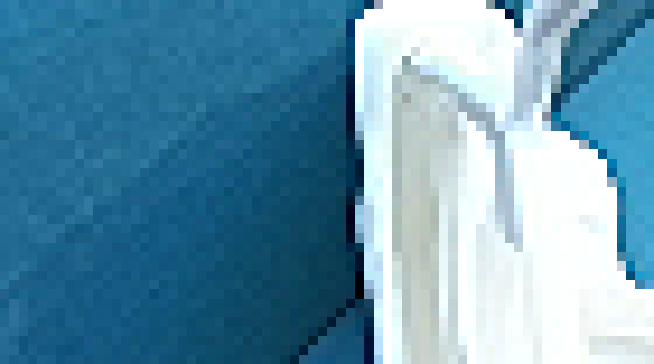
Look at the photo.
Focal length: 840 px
- Are the camera and the spot at [88, 51] separated by more than 69 cm?
- No
- please estimate depth for the spot at [266, 303]
In cm, please.
- 43.6 cm
- How far into the scene is the spot at [60, 88], counting from the camera (cm)?
- 30.1 cm
- Check whether the spot at [331, 126] lies at a greater depth than the spot at [107, 210].
- Yes
- Give the depth of the spot at [210, 312] relative to the camera. In cm, please.
- 40.8 cm
- Tell me the distance from the viewpoint to the spot at [284, 294]. In cm, please.
- 44.5 cm
